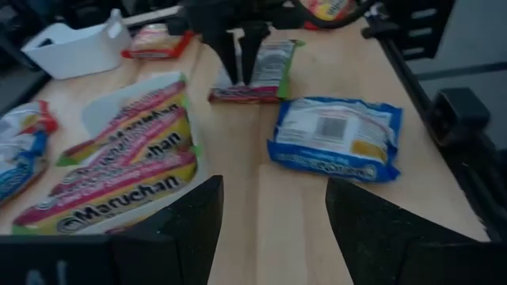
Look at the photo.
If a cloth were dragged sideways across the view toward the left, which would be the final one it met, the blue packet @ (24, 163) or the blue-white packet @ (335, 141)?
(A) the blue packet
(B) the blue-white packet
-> (A)
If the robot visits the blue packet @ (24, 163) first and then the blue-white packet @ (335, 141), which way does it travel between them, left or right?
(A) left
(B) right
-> (B)
